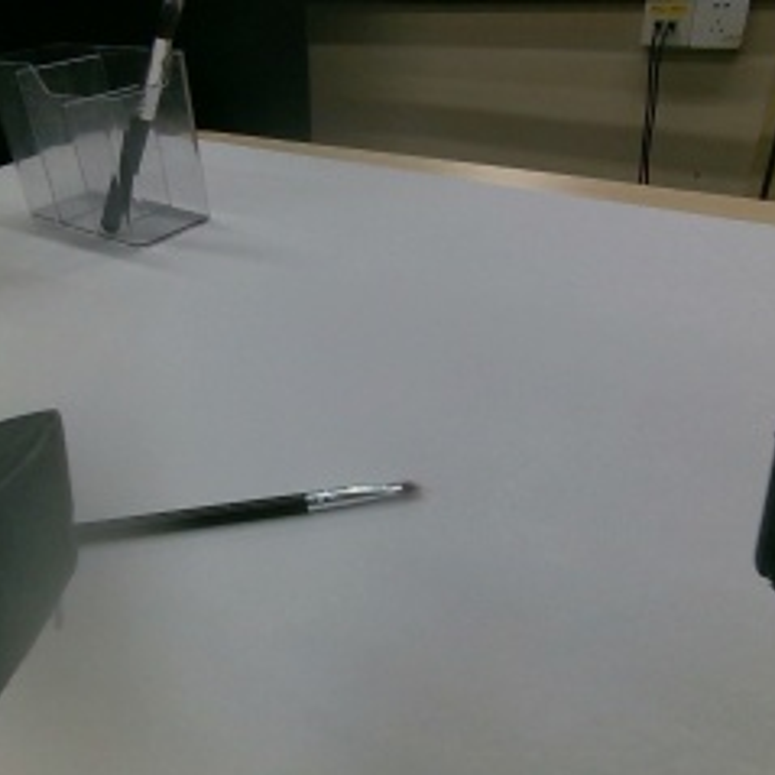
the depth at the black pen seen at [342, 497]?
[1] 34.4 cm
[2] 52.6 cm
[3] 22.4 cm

[3]

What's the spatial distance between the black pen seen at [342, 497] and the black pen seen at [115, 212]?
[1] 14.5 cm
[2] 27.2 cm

[2]

